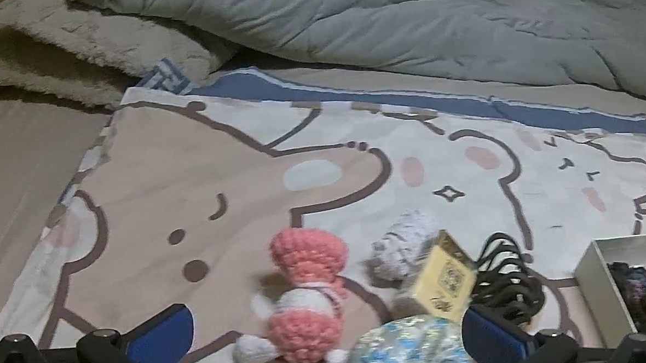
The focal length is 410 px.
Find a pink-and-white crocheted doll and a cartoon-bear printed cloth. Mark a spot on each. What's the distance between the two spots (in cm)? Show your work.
Pink-and-white crocheted doll: at (307, 295), depth ≈ 30.1 cm
Cartoon-bear printed cloth: at (176, 196), depth ≈ 42.1 cm
Offset across the image ≈ 16.8 cm
Depth offset = 42.1 − 30.1 = 12.0 cm
Total distance = √(offset across the image² + depth offset²) = √(16.8² + 12.0²) = 20.6 cm
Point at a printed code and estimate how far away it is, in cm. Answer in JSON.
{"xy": [444, 278], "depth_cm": 32.1}
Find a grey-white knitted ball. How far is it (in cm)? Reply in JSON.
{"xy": [403, 246], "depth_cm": 35.1}
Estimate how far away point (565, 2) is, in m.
0.741
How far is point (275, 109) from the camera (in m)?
0.524
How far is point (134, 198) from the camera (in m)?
0.406
